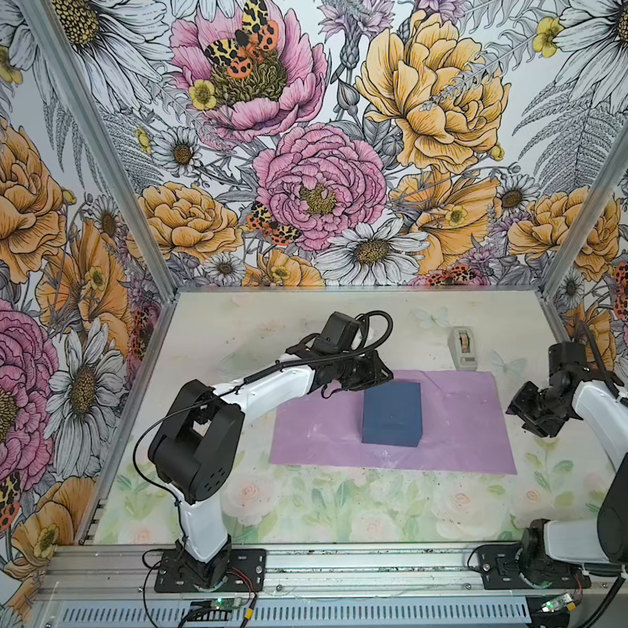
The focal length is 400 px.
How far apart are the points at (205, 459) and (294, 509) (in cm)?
41.4
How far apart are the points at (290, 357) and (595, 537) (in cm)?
49.5
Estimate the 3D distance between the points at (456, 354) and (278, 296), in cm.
55.4
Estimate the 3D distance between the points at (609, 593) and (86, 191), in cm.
130.3
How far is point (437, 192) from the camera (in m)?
1.047
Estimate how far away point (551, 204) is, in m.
1.069
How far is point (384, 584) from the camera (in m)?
0.748
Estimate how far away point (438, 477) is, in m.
0.871
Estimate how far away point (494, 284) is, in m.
1.296
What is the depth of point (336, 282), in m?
1.272
